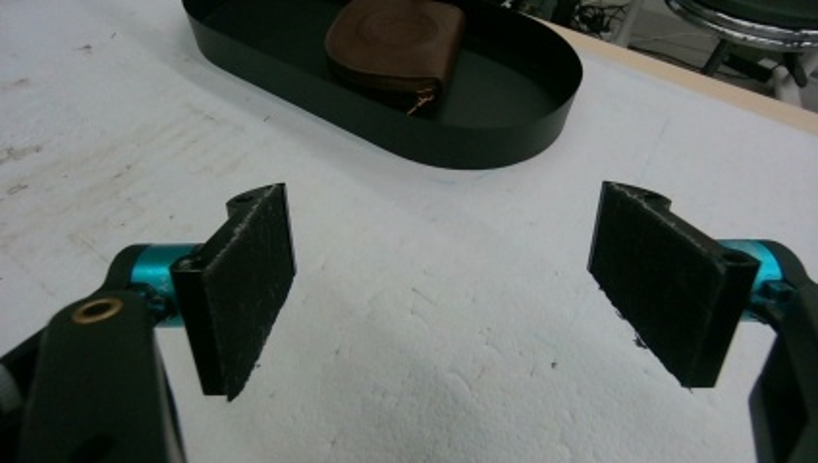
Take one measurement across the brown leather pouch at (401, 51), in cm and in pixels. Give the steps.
Actual size ≈ 8.4 cm
Edges: (329, 32), (454, 65)
Apparent size = √((454 - 329)² + (65 - 32)²) = 129 px
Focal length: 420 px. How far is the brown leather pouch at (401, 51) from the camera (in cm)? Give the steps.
Depth = focal length · actual size / apparent size = 420 · 8.4 / 129 = 27.3 cm
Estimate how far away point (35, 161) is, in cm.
22.5
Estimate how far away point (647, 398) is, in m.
0.161
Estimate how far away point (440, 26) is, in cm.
28.3
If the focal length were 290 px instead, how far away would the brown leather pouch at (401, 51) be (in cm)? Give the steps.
Depth = focal length · actual size / apparent size = 290 · 8.4 / 129 = 18.9 cm
